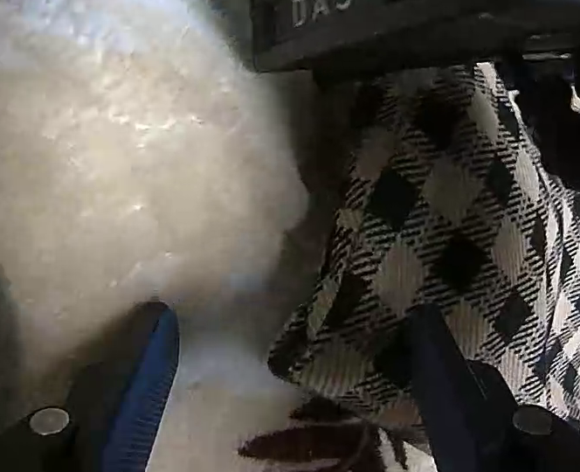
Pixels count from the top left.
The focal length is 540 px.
- At what distance from the camera does pixel (413, 36) appear?
- around 81 millimeters
- Where along the depth axis is pixel (534, 285), counting from the camera?
- around 150 millimeters
- Is it pixel (248, 148) or pixel (531, 372) that's farther from the camera?
- pixel (531, 372)
